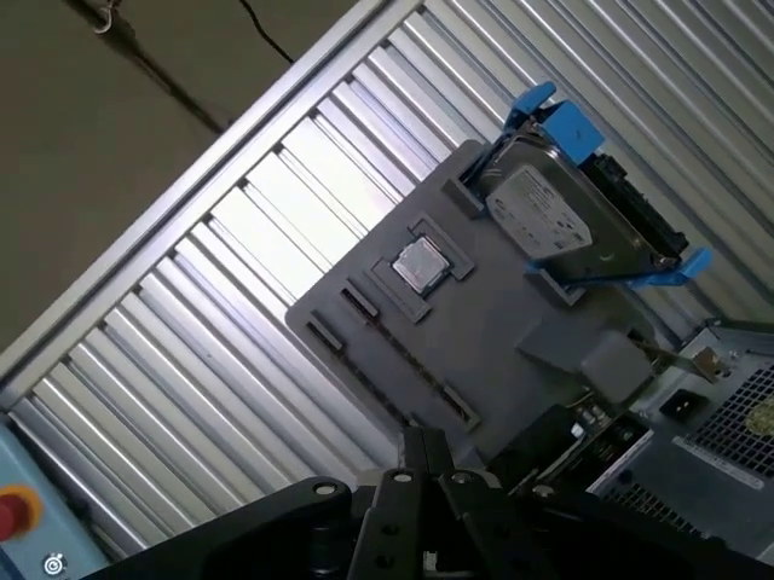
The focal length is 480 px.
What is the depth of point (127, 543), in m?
0.38
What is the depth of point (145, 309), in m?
0.38
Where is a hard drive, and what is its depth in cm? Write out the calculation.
Location: (562, 218)
Edges: (509, 141), (634, 276)
Size in the image = √((634 - 509)² + (276 - 141)²) = 184 px
Real size ≈ 9.8 cm
Depth = focal length × real size / size in the image = 480 × 9.8 / 184 = 25.6 cm
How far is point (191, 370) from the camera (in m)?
0.38
